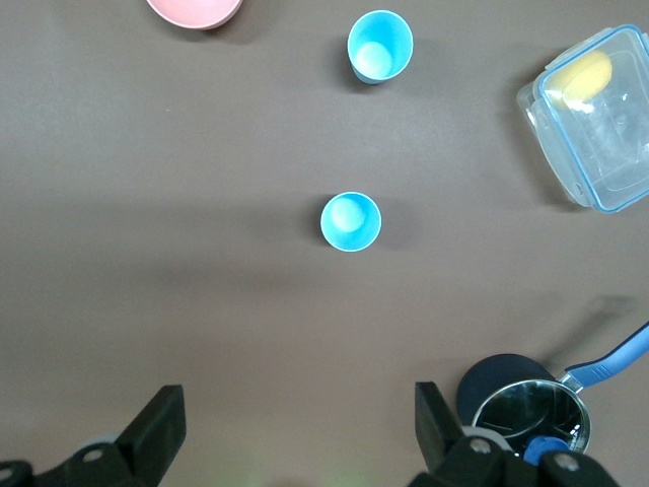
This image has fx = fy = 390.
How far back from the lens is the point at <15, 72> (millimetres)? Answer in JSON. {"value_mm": 548}
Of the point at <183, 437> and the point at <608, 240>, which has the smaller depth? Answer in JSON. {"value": "point at <183, 437>"}
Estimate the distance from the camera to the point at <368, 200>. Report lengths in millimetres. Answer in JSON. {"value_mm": 533}
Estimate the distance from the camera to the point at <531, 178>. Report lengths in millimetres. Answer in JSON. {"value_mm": 568}
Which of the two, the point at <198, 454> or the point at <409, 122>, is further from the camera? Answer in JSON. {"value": "point at <198, 454>"}
